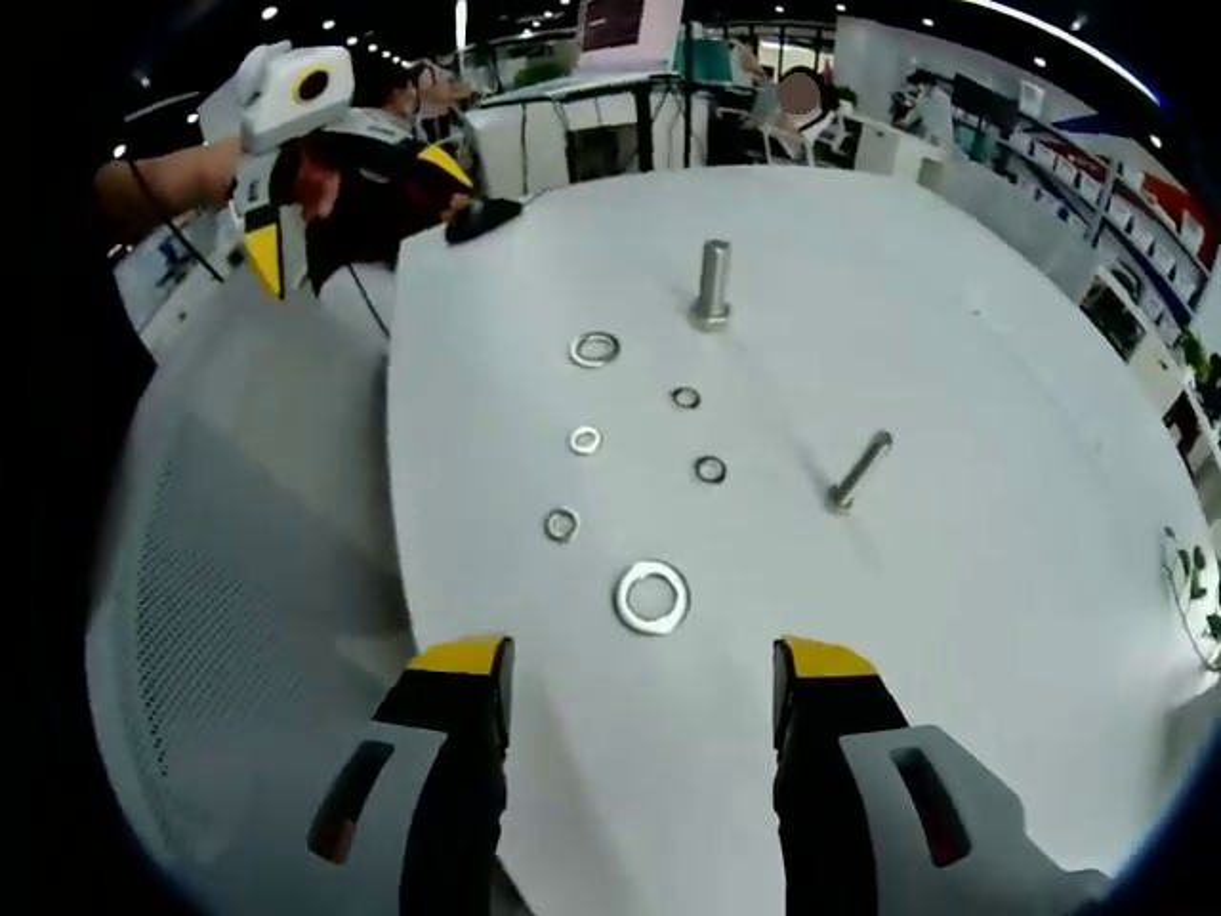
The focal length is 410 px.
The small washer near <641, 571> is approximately 3 cm in width.
